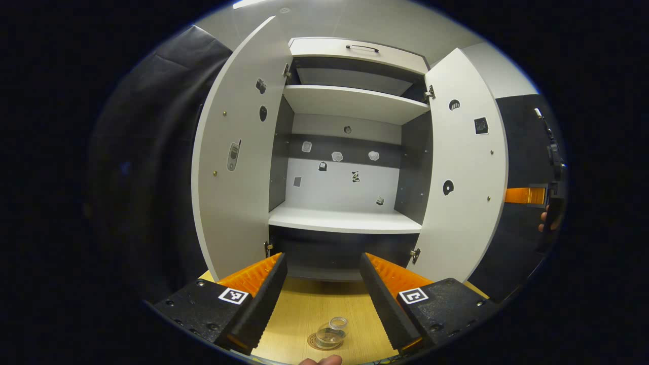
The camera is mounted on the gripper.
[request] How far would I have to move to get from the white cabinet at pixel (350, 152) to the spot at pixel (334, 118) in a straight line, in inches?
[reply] Straight line: 7.2 inches.
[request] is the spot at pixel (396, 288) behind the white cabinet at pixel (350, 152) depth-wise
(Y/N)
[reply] N
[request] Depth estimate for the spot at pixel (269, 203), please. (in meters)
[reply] 0.472 meters.
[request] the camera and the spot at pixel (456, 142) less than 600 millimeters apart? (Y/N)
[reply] Y
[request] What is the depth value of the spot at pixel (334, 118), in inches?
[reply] 25.3 inches, roughly.
